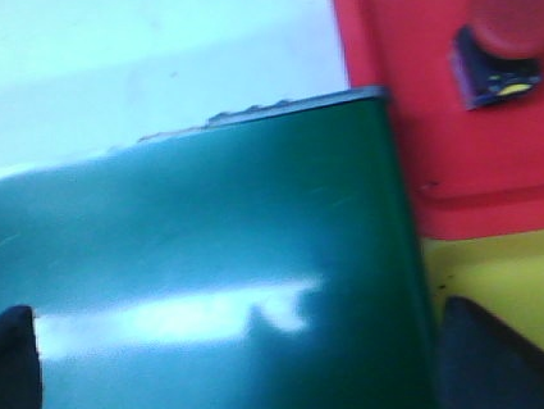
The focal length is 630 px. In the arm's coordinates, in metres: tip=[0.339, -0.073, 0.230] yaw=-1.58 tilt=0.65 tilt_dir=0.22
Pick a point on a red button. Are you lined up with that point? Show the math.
Red button: at (515, 8)
Going straight down, the gripper lands at: (315, 352)
Offset right in the image ~ 0.090 m
Offset up in the image ~ 0.135 m
Image right, in the arm's axes = (cos(yaw), sin(yaw)) = (cos(-1.58), sin(-1.58)) = (-0.009, -1.000)
Image up, in the arm's axes = (-sin(yaw), cos(yaw)) = (1.000, -0.009)
Move = offset right * image right + offset up * image up = 0.090 * (-0.009, -1.000) + 0.135 * (1.000, -0.009) = (0.134, -0.091) m
New position = tip + move = (0.339, -0.073) + (0.134, -0.091) = (0.473, -0.164) m
Length of the move = sqrt(0.134**2 + (-0.091)**2) = 0.162 m
Lined up (within 0.02 m)? 0.162 >= 0.02, so no
